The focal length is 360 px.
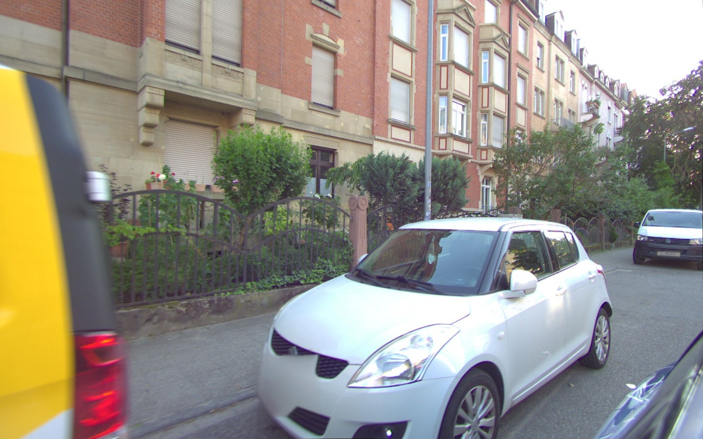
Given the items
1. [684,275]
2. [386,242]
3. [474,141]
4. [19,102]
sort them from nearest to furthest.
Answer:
[386,242]
[19,102]
[684,275]
[474,141]

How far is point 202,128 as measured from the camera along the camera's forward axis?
10496 mm

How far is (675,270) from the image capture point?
36.4 feet

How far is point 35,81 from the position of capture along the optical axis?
1.02 meters

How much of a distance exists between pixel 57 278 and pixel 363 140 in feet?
39.7

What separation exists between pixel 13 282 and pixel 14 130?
6.42 meters

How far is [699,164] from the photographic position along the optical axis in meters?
30.1

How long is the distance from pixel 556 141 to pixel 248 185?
46.3 ft

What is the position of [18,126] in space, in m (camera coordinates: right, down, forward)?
(-7.27, -1.89, 8.06)

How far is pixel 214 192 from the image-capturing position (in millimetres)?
8161

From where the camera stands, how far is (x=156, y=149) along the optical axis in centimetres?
943

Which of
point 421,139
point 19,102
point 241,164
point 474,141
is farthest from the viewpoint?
point 474,141

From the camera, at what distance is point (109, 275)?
159 inches

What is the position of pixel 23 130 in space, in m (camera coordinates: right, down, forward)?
(-7.21, -1.82, 8.10)

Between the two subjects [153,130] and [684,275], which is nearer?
[153,130]

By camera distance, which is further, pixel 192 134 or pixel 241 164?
pixel 192 134

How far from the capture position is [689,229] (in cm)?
1180

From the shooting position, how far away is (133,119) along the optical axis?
908 cm

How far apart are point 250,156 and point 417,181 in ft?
13.2

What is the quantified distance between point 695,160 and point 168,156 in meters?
39.0

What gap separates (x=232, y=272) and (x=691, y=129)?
39219 mm

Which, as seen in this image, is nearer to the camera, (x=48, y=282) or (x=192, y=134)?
(x=48, y=282)

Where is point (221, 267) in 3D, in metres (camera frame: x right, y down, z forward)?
(-1.72, 0.70, 4.99)
